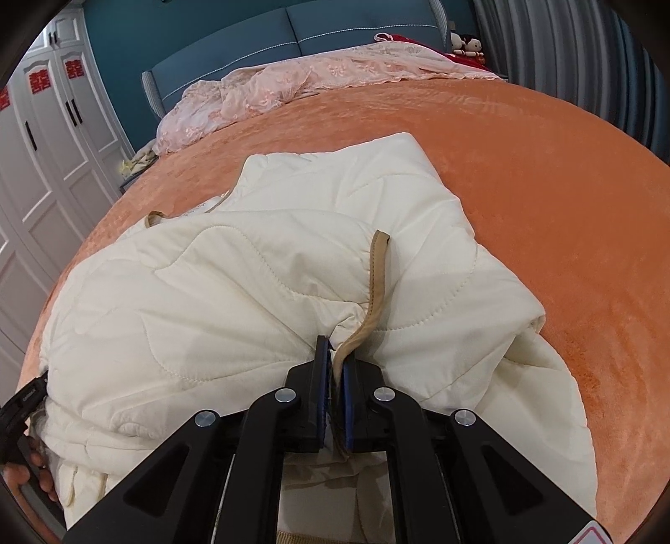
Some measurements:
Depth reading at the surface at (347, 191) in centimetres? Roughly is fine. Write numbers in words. seventeen centimetres
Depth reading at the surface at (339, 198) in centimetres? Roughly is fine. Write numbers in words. seventeen centimetres
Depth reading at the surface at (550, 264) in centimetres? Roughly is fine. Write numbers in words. thirteen centimetres
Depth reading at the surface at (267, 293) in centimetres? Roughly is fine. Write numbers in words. thirteen centimetres
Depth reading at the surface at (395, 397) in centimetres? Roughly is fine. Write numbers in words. seven centimetres
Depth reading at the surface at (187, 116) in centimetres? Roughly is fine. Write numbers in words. eighty-nine centimetres
